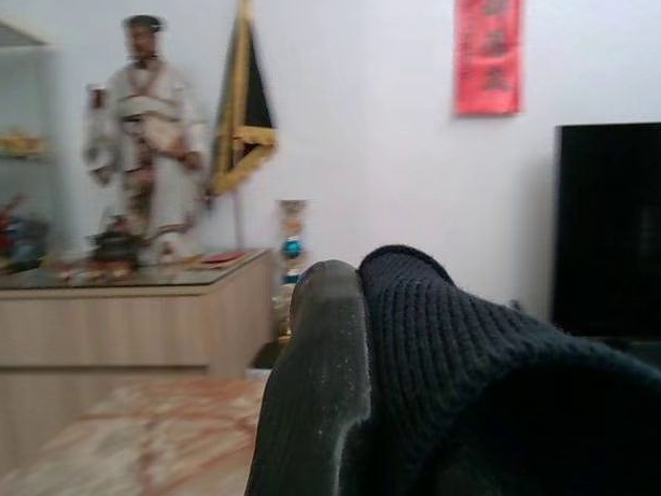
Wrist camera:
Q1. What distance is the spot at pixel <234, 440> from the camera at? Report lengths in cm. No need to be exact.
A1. Roughly 56 cm

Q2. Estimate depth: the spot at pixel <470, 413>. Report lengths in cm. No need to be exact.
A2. Roughly 6 cm

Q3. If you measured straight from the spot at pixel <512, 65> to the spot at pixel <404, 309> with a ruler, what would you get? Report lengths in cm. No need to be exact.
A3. Roughly 138 cm

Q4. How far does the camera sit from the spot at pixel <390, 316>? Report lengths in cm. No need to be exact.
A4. Roughly 7 cm

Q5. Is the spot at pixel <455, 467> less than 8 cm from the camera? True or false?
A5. True

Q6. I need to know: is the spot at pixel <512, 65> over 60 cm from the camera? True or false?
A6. True

